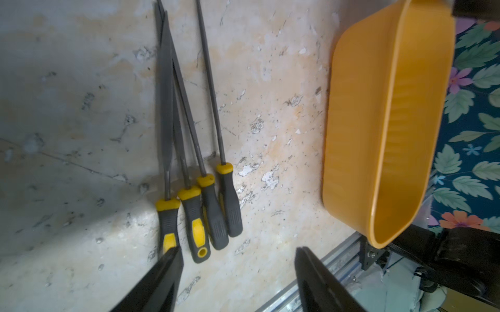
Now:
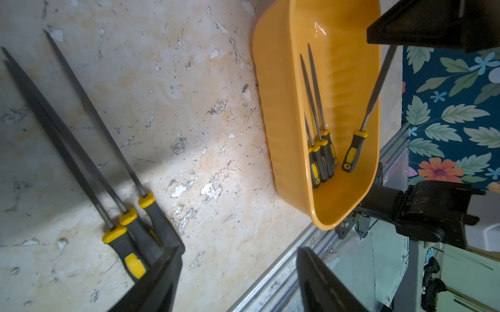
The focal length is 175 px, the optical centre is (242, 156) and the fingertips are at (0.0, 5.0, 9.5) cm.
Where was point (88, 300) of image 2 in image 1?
[146, 256]
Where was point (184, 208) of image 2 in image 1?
[245, 189]
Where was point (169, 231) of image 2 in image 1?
[235, 206]
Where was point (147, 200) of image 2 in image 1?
[226, 168]
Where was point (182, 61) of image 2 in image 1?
[278, 49]
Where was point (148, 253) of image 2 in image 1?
[213, 222]
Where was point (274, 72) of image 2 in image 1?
[358, 78]
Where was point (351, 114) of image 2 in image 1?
[398, 142]
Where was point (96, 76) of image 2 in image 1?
[213, 39]
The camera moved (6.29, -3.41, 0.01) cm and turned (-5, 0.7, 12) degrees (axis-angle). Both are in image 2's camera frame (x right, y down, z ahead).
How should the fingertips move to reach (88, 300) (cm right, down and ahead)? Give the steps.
Same point in image 1: (146, 256)
Lens distortion: small
Corrected for the turn = (146, 256) rotated by (5, -0.7, -12) degrees = (168, 254)
Parallax in x = 168 - 88 = 80 px
Pixels from centre = 168 - 242 = -74 px
Depth = (focal length * move right - pixels from centre * move ahead) / parallax = (175 * 6.29 - (-74) * 0.01) / 80 = (1100.75 - (-0.74)) / 80 = 1101.49 / 80 = 13.8 cm
Right of the camera: about -12.2 cm
Down from the camera: about 10.7 cm
Offset = (right, down, depth) - fingertips = (-12.2, 10.7, 13.8) - (0.0, 5.0, 9.5) = (-12.2, 5.7, 4.3) cm
Is that point where the fingertips would close? no
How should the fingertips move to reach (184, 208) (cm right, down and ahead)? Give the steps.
Same point in image 1: (245, 189)
Lens distortion: small
Corrected for the turn = (245, 189) rotated by (5, -0.7, -12) degrees = (248, 172)
Parallax in x = 248 - 184 = 64 px
Pixels from centre = 248 - 242 = 6 px
Depth = (focal length * move right - pixels from centre * move ahead) / parallax = (175 * 6.29 - 6 * 0.01) / 64 = (1100.75 - 0.06) / 64 = 1100.69 / 64 = 17.2 cm
Right of the camera: about -5.8 cm
Down from the camera: about 4.8 cm
Offset = (right, down, depth) - fingertips = (-5.8, 4.8, 17.2) - (0.0, 5.0, 9.5) = (-5.8, -0.2, 7.7) cm
Is that point where the fingertips would close? no
